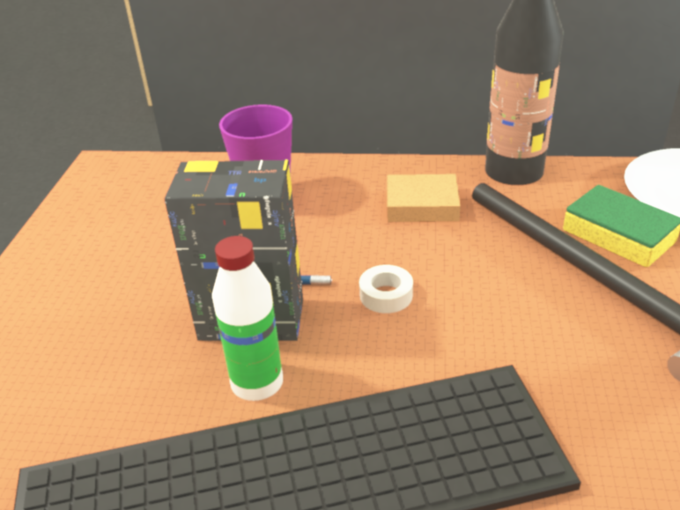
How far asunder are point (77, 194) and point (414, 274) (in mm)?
470

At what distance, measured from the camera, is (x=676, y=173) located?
915 millimetres

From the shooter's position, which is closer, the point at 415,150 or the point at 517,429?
the point at 517,429

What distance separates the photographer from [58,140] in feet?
9.036

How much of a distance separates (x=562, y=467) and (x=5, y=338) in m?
0.551

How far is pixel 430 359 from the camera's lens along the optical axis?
2.258 ft

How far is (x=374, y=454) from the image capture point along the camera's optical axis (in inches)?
23.02

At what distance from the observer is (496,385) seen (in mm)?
639

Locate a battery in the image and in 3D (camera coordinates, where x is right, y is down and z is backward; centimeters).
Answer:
[316, 280], at (-2.5, 2.7, -77.7)

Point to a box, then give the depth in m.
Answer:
[231,210], 0.625 m

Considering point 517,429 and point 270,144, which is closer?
point 517,429

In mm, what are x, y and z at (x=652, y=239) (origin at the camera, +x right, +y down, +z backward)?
(331, -17, -767)

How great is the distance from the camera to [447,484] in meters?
0.560

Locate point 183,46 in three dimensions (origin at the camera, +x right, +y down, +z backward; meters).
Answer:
(-0.273, -0.365, -1.265)

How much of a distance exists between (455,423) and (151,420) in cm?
26.8

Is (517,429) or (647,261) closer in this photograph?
(517,429)

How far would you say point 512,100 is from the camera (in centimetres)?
85.6

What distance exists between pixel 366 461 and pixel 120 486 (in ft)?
0.647

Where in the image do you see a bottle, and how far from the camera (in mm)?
[246, 321], 600 mm

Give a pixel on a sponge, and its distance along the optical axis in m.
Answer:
(623, 225), 0.789 m

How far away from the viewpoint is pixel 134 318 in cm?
75.6
